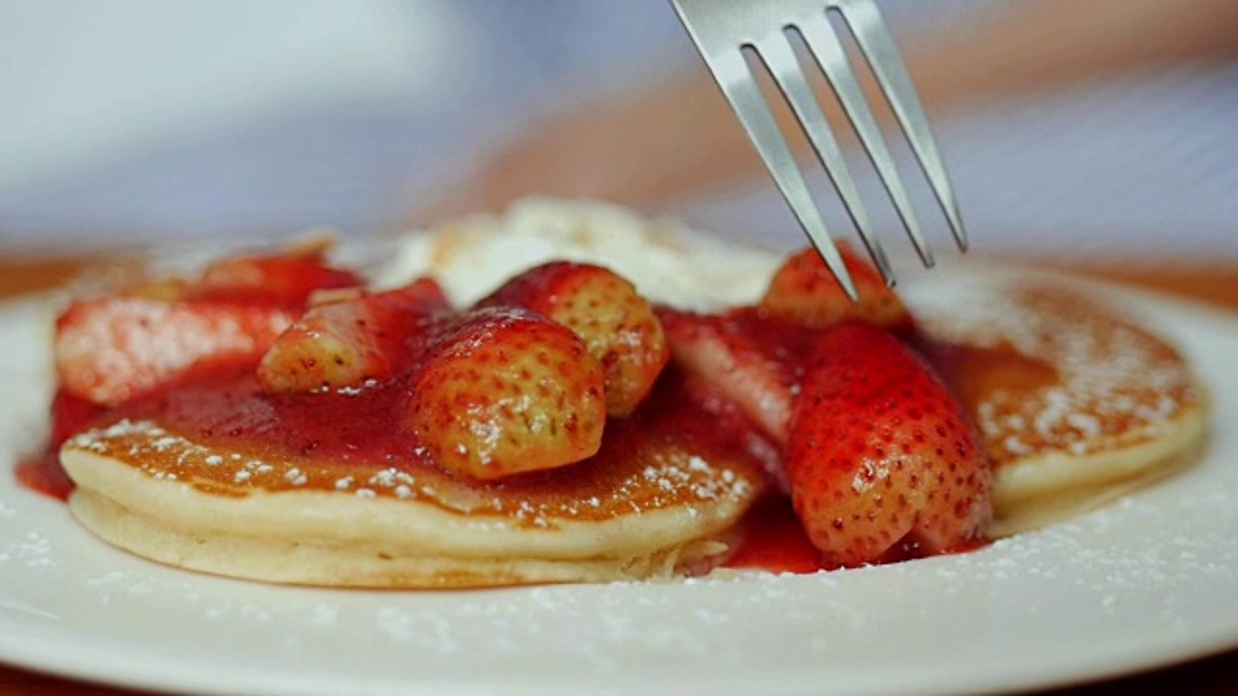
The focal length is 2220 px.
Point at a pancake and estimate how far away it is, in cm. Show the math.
Position in the image: (409, 507)
Edge pixels: (72, 501), (745, 507)
Apparent size = sqrt((745 - 72)^2 + (507 - 501)^2) = 673 px
True size: about 9.5 cm
Distance from the camera = focal length * true size / apparent size = 2220 * 9.5 / 673 = 31.3 cm
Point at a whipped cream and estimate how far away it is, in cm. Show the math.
Position in the image: (585, 240)
Edge pixels: (403, 244), (778, 263)
Apparent size = sqrt((778 - 403)^2 + (263 - 244)^2) = 375 px
True size: about 6.9 cm
Distance from the camera = focal length * true size / apparent size = 2220 * 6.9 / 375 = 40.8 cm
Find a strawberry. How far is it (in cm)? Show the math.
Position in the image: (883, 453)
Edge pixels: (832, 327), (921, 551)
Apparent size = sqrt((921 - 832)^2 + (551 - 327)^2) = 241 px
True size: about 3.5 cm
Distance from the camera = focal length * true size / apparent size = 2220 * 3.5 / 241 = 32.2 cm
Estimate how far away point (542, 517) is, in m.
0.310
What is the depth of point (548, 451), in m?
0.309
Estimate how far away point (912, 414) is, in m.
0.325
